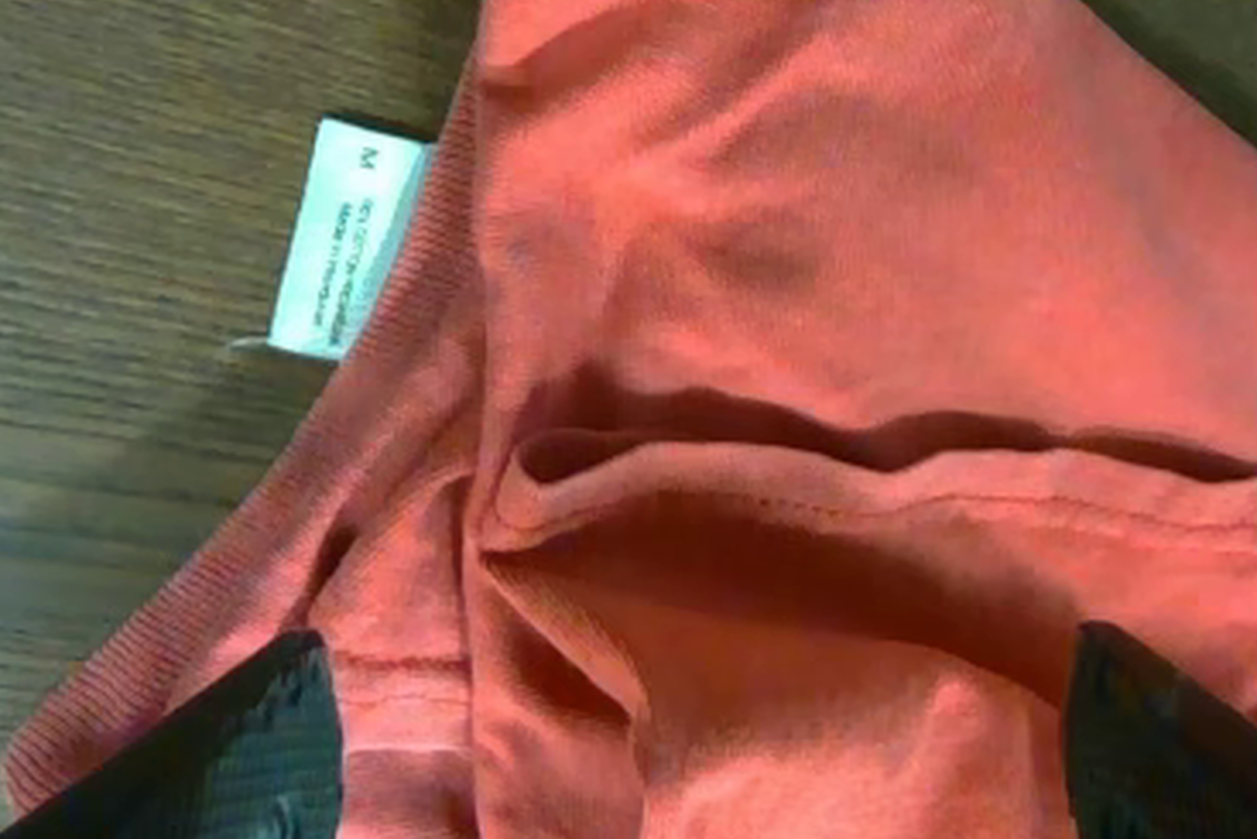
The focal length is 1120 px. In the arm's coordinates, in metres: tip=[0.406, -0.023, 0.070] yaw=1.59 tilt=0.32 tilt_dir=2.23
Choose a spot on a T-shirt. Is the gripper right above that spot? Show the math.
T-shirt: at (885, 364)
Going straight down, the gripper lands at: (585, 419)
Error right in the image ≈ 0.046 m
Error up in the image ≈ 0.003 m
Image right, in the arm's axes = (cos(yaw), sin(yaw)) = (cos(1.59), sin(1.59)) = (-0.019, 1.000)
Image up, in the arm's axes = (-sin(yaw), cos(yaw)) = (-1.000, -0.019)
Move = error right × image right + error up × image up = 0.046 × (-0.019, 1.000) + 0.003 × (-1.000, -0.019) = (-0.004, 0.046) m
Target = tip + move = (0.406, -0.023) + (-0.004, 0.046) = (0.402, 0.023) m
Length of the move = √((-0.004)² + 0.046²) = 0.046 m
Lined up (within 0.02 m)? 0.046 ≥ 0.02, so no
